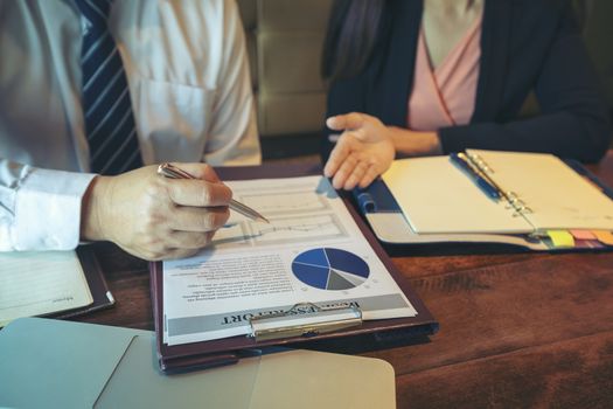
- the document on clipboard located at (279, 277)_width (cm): 21
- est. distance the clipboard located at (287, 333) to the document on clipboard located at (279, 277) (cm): 7
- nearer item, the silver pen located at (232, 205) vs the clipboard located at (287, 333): clipboard
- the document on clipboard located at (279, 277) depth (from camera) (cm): 57
